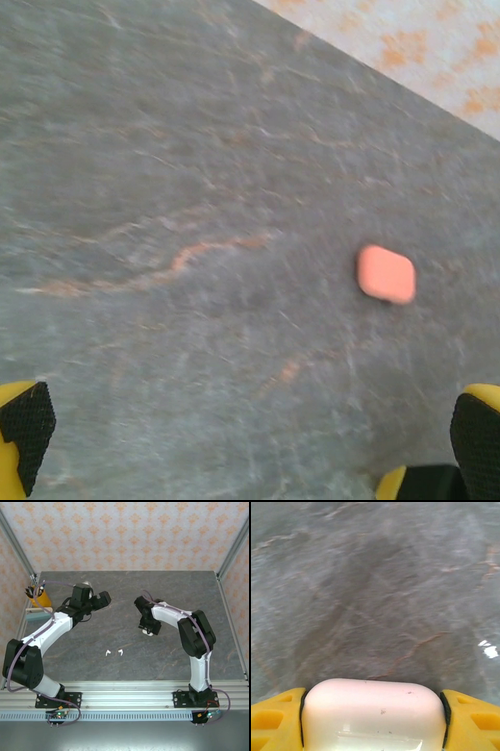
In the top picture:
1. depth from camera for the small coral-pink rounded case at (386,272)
~354 millimetres.
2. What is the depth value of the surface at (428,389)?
~368 millimetres.
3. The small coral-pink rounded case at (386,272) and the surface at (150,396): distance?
~219 millimetres.
